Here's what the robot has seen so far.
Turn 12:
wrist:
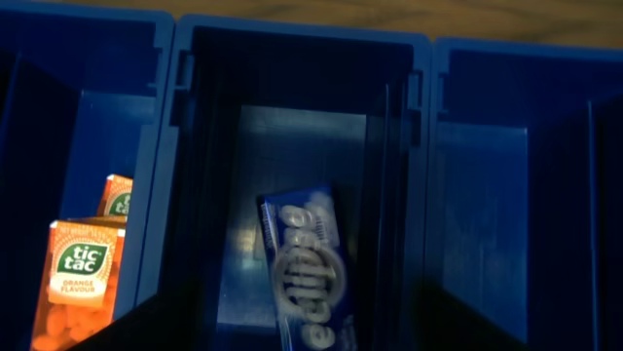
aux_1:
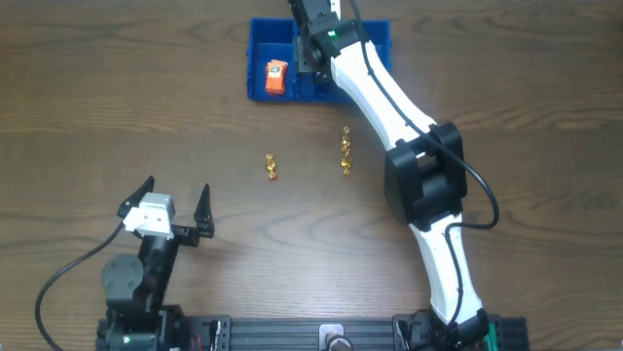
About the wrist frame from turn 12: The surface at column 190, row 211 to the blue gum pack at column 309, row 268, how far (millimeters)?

~59 mm

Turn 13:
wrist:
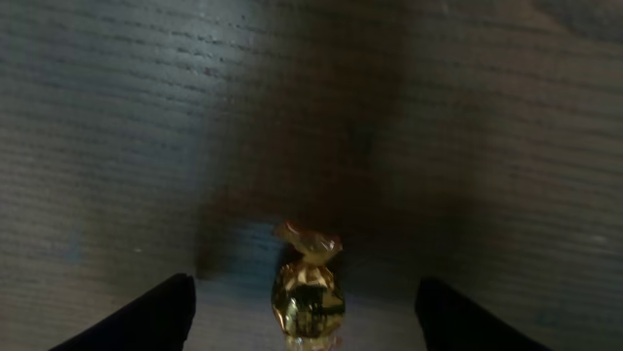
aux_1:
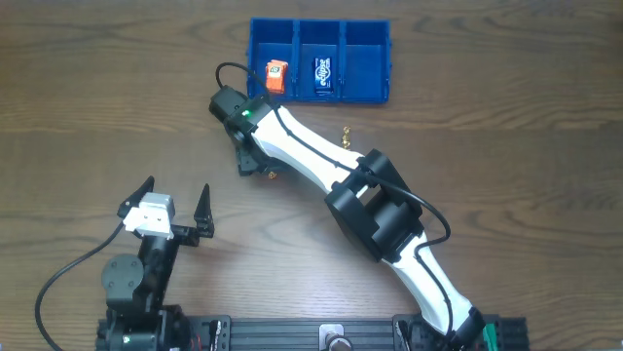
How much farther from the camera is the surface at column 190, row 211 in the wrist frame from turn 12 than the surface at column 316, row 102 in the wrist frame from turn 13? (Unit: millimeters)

47 mm

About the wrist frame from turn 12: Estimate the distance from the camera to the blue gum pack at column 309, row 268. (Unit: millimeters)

~146 mm

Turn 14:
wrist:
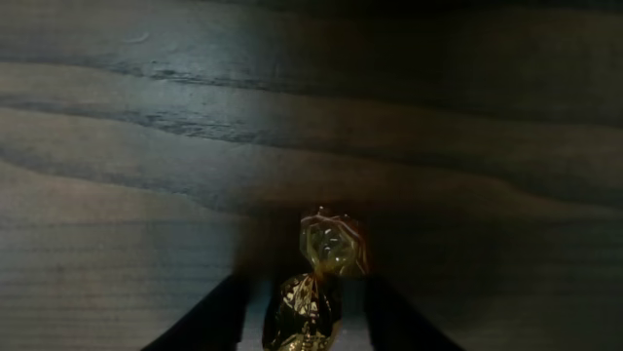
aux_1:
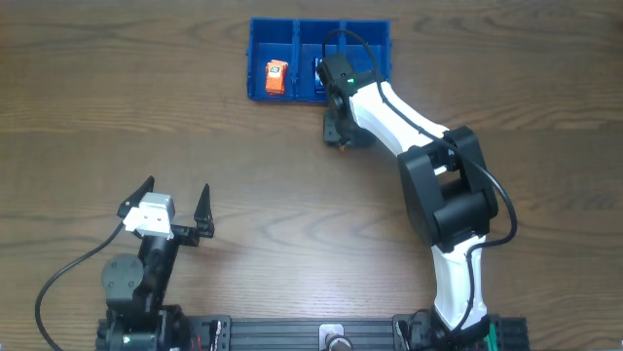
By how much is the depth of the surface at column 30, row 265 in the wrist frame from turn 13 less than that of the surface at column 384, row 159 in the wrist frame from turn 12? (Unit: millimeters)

49 mm

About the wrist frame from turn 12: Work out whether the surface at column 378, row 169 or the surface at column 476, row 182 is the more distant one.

The surface at column 476, row 182

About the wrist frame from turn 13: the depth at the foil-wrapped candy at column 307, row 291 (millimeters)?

~92 mm

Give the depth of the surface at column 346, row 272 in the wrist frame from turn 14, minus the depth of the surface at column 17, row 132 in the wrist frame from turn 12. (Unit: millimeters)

-74 mm

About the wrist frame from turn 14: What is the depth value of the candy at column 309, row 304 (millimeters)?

~82 mm

